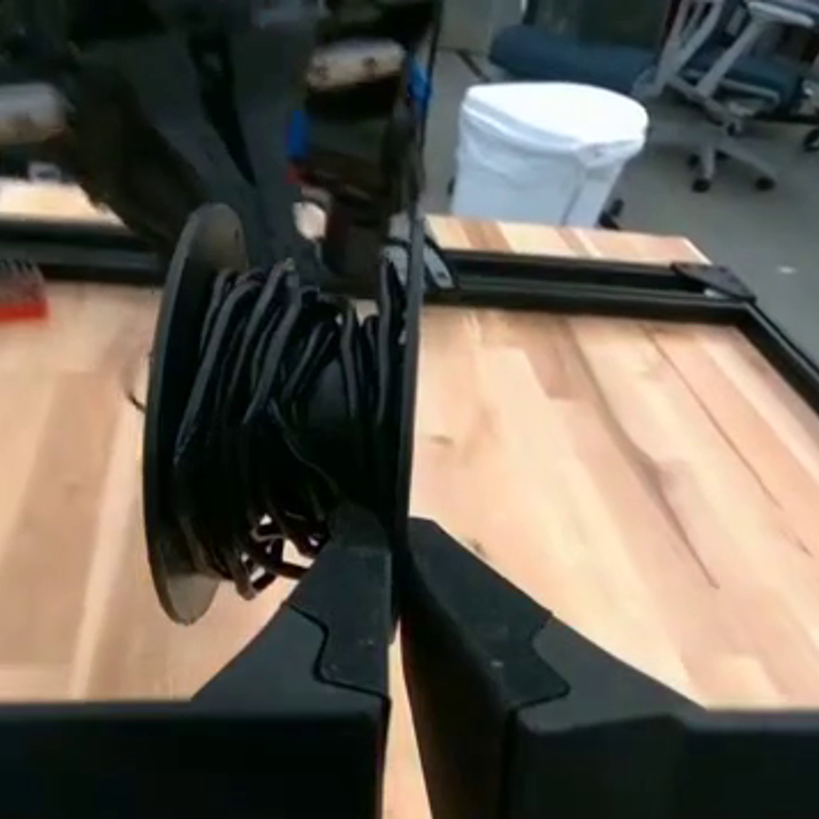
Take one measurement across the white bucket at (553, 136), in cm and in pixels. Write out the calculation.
True size: about 37.7 cm
Opposite edges: (460, 144), (627, 161)
Size in the image = sqrt((627 - 460)^2 + (161 - 144)^2) = 168 px
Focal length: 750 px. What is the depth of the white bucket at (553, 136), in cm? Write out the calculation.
Depth = focal length * true size / size in the image = 750 * 37.7 / 168 = 168.3 cm
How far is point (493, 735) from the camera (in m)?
0.06
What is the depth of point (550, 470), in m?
0.49
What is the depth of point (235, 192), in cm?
20.9
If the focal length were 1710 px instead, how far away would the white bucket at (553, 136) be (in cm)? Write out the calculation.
Depth = focal length * true size / size in the image = 1710 * 37.7 / 168 = 383.7 cm
